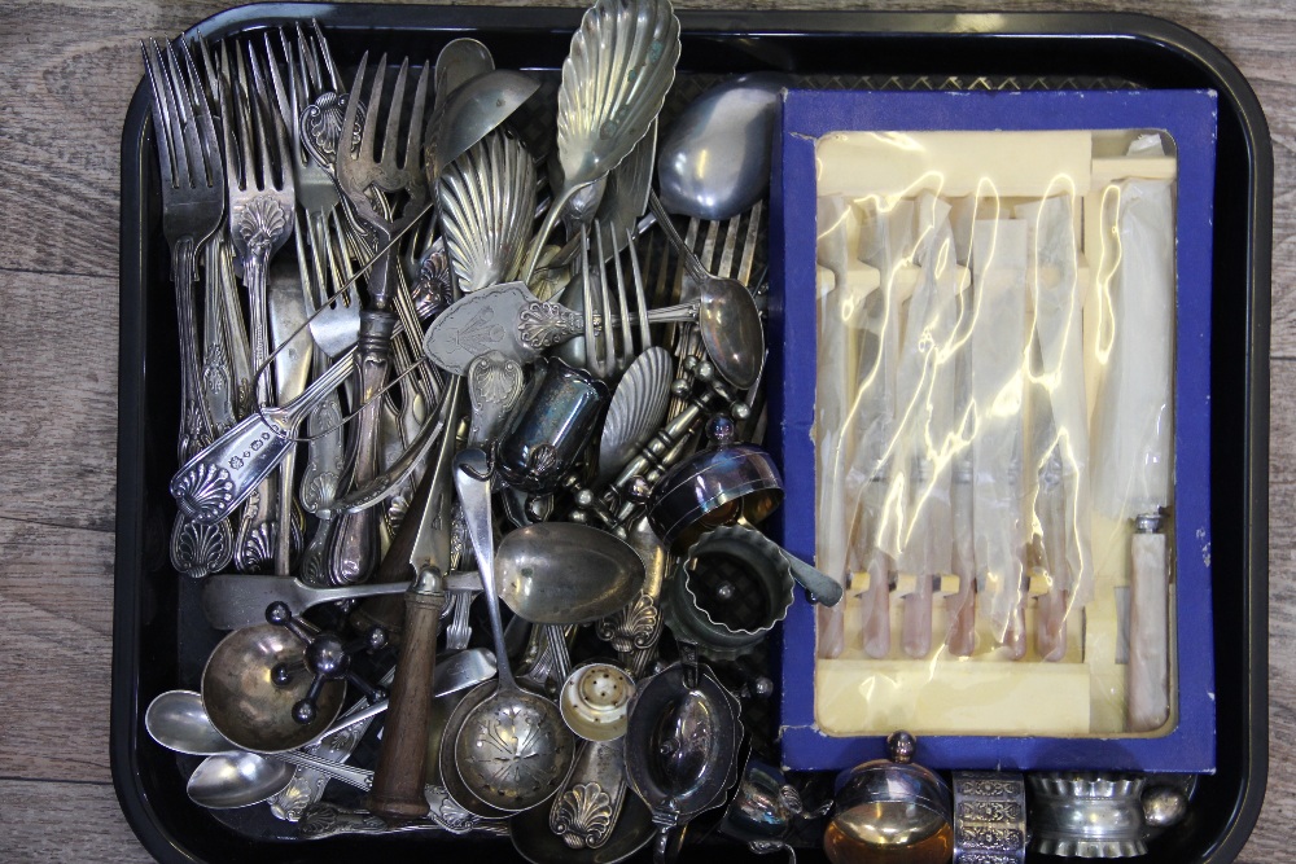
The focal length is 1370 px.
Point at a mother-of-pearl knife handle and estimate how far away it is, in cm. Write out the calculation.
Position in the image: (1147, 630)
Edge pixels: (1147, 731), (1150, 516)
Size in the image = sqrt((1150 - 1147)**2 + (731 - 516)**2) = 215 px
Real size ~ 8.1 cm
Distance = focal length * real size / size in the image = 1370 * 8.1 / 215 = 51.6 cm
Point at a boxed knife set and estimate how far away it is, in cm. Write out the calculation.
Position in the image: (1002, 422)
Edge pixels: (992, 96), (1018, 764)
Size in the image = sqrt((1018 - 992)**2 + (764 - 96)**2) = 669 px
Real size ~ 25.3 cm
Distance = focal length * real size / size in the image = 1370 * 25.3 / 669 = 51.8 cm
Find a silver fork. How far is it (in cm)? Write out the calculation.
Position in the image: (187, 238)
Edge pixels: (183, 44), (198, 577)
Size in the image = sqrt((198 - 183)**2 + (577 - 44)**2) = 533 px
Real size ~ 20.8 cm
Distance = focal length * real size / size in the image = 1370 * 20.8 / 533 = 53.5 cm
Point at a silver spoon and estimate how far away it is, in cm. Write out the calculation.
Position in the image: (509, 716)
Edge pixels: (468, 450), (522, 807)
Size in the image = sqrt((522 - 468)**2 + (807 - 450)**2) = 361 px
Real size ~ 13.9 cm
Distance = focal length * real size / size in the image = 1370 * 13.9 / 361 = 52.8 cm
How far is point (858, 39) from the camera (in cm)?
53.6
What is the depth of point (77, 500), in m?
0.57
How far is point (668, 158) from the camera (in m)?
0.54
